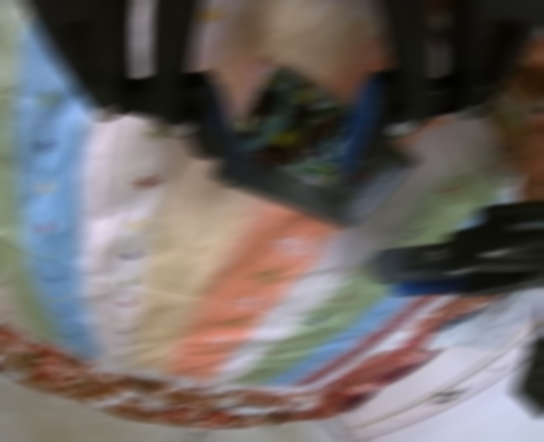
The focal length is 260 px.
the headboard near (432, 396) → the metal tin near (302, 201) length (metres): 1.050
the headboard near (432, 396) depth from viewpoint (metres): 0.699
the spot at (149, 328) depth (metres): 0.412
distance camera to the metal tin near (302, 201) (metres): 0.217
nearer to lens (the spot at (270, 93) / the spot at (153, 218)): spot at (270, 93)
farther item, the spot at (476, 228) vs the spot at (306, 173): spot at (306, 173)
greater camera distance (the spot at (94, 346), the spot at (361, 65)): spot at (94, 346)
